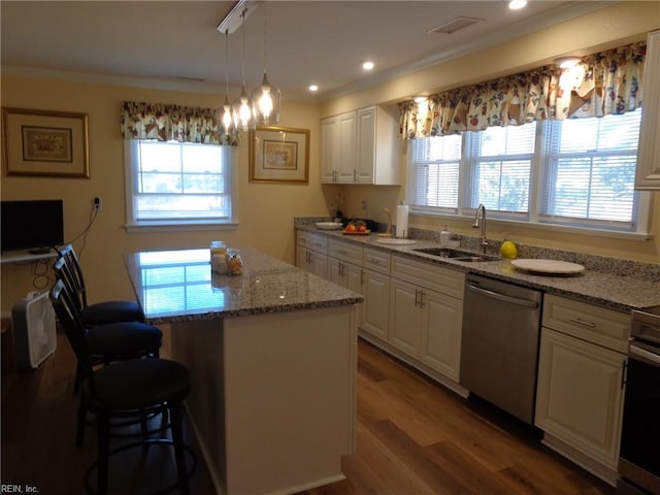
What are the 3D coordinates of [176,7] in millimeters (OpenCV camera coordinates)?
(-898, -1406, 2771)

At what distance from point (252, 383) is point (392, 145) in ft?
10.5

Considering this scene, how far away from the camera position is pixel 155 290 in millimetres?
2262

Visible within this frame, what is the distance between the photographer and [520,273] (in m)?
2.76

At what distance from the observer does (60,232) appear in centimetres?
438

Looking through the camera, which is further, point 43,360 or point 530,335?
point 43,360

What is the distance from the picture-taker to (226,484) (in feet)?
6.68

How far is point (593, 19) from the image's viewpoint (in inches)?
102

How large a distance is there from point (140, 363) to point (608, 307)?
214 cm

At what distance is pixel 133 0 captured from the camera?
2.66 m

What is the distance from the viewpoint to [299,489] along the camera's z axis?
2.16 m

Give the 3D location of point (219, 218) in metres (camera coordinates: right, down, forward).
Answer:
(-1.23, -0.33, 5.25)

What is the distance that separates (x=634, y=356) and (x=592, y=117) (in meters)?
1.49

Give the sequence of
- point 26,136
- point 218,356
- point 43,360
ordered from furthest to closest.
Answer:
point 26,136 > point 43,360 > point 218,356

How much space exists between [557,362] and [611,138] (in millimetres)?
1413

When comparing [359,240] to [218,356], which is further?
[359,240]

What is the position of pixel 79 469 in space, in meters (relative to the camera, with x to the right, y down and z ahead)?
(-1.21, 1.08, 2.29)

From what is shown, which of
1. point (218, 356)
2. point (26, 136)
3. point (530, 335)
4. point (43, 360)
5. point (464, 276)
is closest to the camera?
point (218, 356)

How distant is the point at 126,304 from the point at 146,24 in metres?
1.83

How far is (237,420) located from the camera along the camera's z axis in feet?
6.56

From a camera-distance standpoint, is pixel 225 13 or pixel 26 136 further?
pixel 26 136

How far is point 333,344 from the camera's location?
2.16 meters

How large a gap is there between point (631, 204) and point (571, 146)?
562 mm
